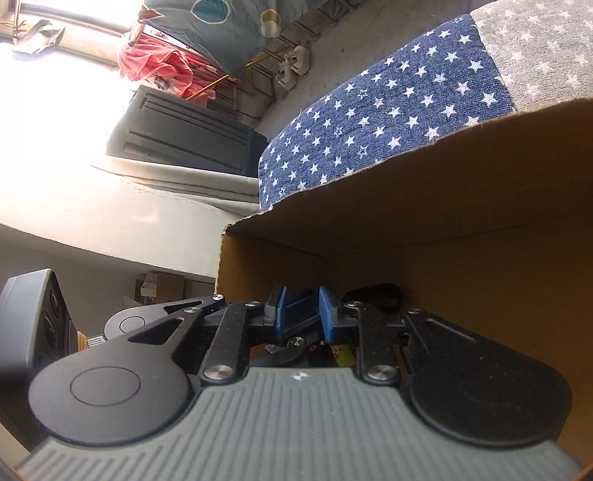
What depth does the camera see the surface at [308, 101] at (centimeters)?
Roughly 131.1 centimeters.
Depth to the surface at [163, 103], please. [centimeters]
Roughly 112.0 centimeters.
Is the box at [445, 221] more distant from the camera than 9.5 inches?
No.
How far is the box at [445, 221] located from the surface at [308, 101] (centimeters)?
Roughly 132.3 centimeters.
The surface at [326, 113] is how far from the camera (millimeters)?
Roughly 340 millimeters.
